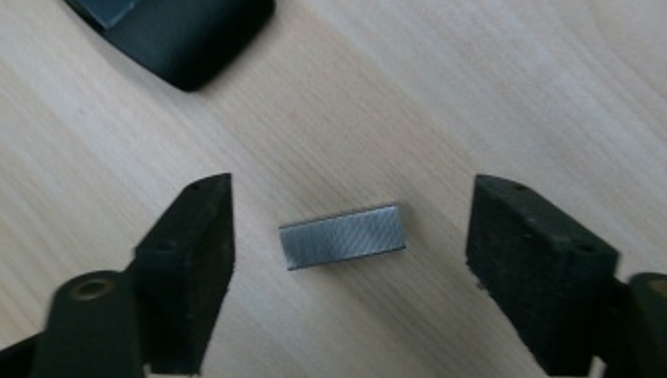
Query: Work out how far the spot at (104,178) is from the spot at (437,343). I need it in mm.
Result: 116 mm
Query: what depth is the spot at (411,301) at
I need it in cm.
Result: 13.0 cm
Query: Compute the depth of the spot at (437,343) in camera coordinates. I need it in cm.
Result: 13.0 cm
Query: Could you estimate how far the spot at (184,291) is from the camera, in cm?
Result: 6.8 cm
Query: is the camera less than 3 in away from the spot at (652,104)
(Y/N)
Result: N
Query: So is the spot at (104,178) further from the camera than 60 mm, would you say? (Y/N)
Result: Y
